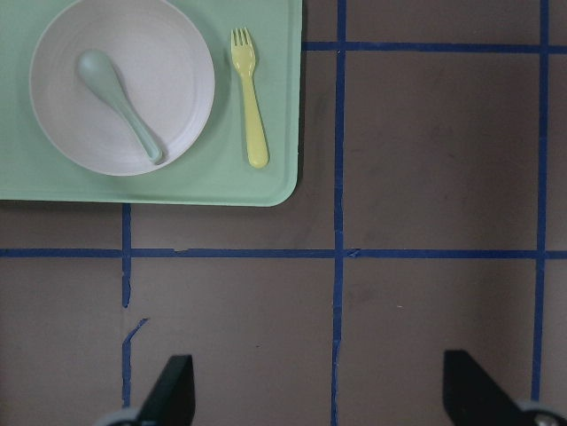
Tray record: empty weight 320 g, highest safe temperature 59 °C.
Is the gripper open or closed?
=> The gripper is open, with its two dark fingers far apart.
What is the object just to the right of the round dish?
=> It is a yellow fork.
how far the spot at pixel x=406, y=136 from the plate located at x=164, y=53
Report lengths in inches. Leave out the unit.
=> 11.5
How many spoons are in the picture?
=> One spoon.
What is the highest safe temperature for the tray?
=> The tray's highest safe temperature is 59 °C.
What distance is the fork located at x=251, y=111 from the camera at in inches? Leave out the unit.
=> 18.2
